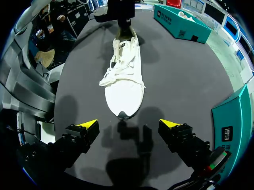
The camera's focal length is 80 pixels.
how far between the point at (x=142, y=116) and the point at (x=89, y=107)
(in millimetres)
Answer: 165mm.
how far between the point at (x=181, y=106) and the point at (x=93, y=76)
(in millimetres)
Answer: 309mm.
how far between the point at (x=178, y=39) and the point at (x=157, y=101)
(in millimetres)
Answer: 391mm.
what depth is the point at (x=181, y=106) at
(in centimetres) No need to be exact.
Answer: 22cm.
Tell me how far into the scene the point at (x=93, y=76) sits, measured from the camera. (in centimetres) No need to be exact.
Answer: 28cm.
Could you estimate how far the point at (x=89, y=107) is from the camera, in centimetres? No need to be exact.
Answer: 24cm.
